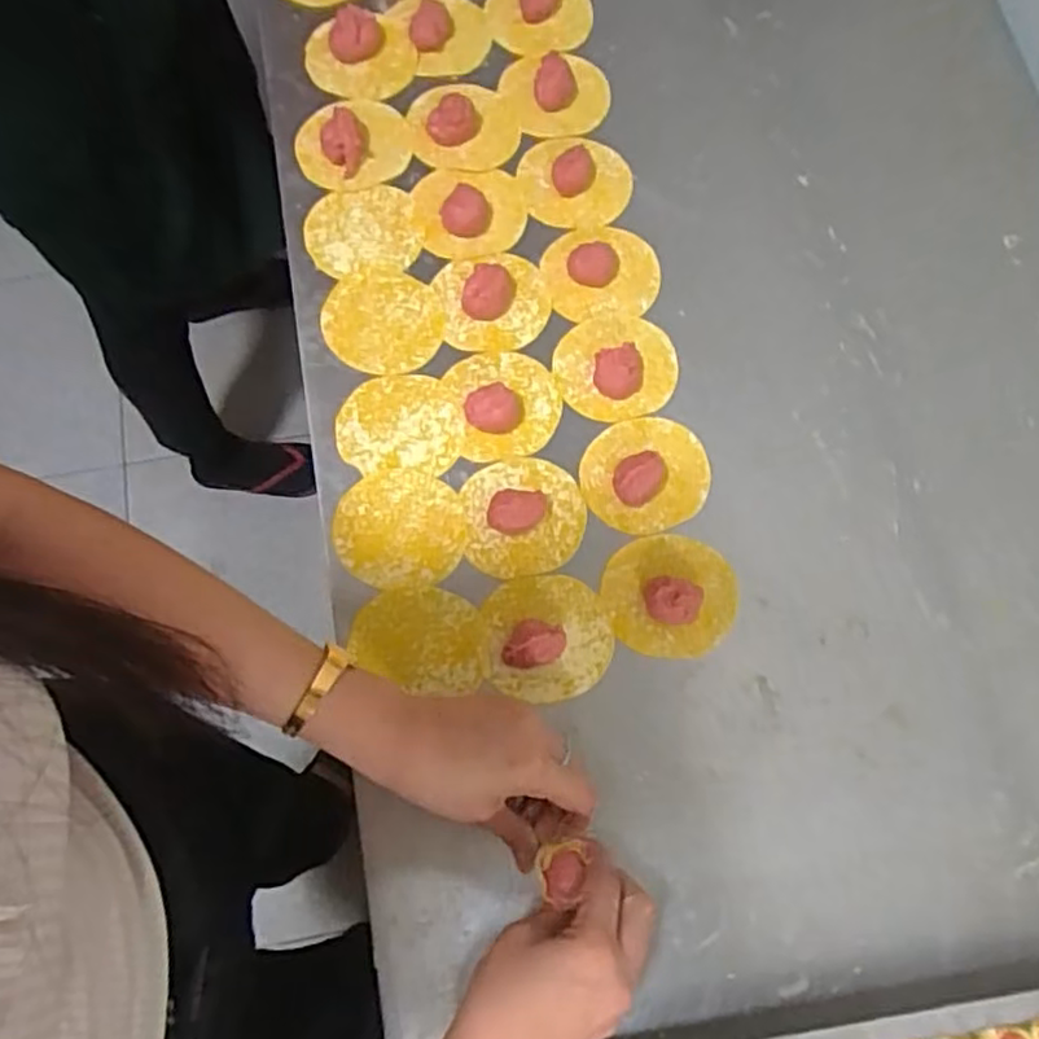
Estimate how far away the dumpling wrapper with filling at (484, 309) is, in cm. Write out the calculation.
Edges: (438, 303), (551, 303)
True size ≈ 8.1 cm
Size in the image = 551 − 438 = 113 px
Focal length ≈ 800 px
Depth = focal length × true size ÷ size in the image = 800 × 8.1 ÷ 113 = 57.3 cm
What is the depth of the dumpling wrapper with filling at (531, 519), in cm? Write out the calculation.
Edges: (465, 519), (587, 519)
True size ≈ 8.0 cm
Size in the image = 587 − 465 = 122 px
Depth = focal length × true size ÷ size in the image = 800 × 8.0 ÷ 122 = 52.5 cm
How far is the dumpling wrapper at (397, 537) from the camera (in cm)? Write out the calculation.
Edges: (330, 530), (465, 530)
True size ≈ 8.9 cm
Size in the image = 465 − 330 = 135 px
Depth = focal length × true size ÷ size in the image = 800 × 8.9 ÷ 135 = 52.7 cm
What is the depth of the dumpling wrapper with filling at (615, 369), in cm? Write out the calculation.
Edges: (551, 368), (678, 368)
True size ≈ 8.9 cm
Size in the image = 678 − 551 = 127 px
Depth = focal length × true size ÷ size in the image = 800 × 8.9 ÷ 127 = 56.1 cm
